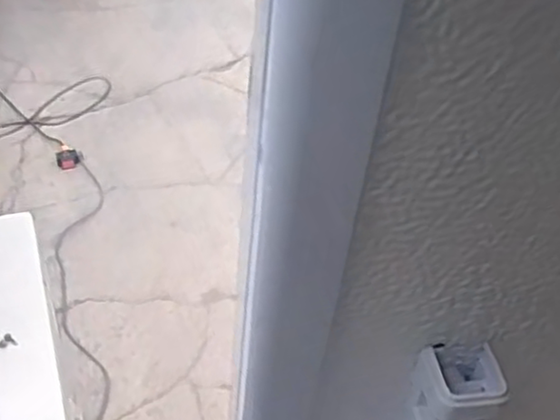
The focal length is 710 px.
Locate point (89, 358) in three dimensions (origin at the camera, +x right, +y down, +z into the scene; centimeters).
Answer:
(-52.2, 40.8, 190.2)

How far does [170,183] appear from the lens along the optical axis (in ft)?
8.138

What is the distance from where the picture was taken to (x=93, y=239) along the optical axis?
7.340ft

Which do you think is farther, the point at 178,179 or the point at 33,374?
the point at 178,179

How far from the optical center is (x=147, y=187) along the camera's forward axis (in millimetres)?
2436

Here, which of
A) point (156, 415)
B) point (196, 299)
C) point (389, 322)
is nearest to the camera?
point (389, 322)

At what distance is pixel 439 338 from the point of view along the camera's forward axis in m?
0.213

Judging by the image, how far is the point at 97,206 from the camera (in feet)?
7.723

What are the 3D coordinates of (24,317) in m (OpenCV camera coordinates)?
(-0.405, 0.170, 1.092)

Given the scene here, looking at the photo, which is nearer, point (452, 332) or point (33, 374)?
point (452, 332)

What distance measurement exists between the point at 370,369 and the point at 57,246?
7.090 feet

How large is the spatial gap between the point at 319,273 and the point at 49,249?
2188 mm

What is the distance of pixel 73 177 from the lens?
2.414 metres

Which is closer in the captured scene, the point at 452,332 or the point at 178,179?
the point at 452,332

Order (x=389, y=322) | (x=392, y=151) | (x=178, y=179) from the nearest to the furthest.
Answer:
(x=392, y=151) → (x=389, y=322) → (x=178, y=179)

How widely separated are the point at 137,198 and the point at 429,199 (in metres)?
2.295

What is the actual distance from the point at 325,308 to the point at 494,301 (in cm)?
4.8

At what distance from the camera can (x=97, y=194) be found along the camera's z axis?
7.822 feet

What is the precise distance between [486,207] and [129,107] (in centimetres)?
260.6

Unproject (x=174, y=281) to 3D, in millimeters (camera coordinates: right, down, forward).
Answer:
(-313, 214, 2088)

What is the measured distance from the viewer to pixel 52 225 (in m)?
2.294

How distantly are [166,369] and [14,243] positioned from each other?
786 mm

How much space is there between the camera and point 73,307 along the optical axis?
199.1 cm
